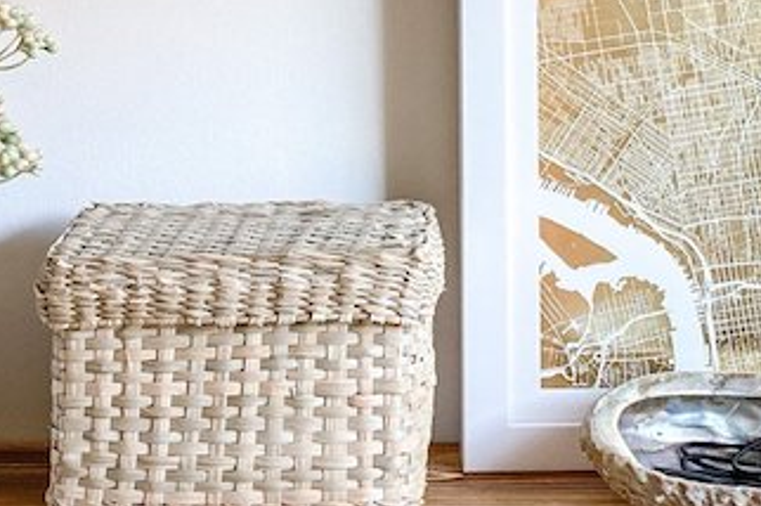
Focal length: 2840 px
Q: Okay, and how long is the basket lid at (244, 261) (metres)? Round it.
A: About 0.15 m.
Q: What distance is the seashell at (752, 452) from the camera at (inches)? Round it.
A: I'd estimate 45 in.
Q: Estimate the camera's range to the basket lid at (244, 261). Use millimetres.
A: About 1113 mm from the camera.
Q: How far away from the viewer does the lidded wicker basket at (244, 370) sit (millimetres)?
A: Roughly 1107 mm from the viewpoint.
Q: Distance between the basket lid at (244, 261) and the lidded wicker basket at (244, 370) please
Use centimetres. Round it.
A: Just about 4 cm.
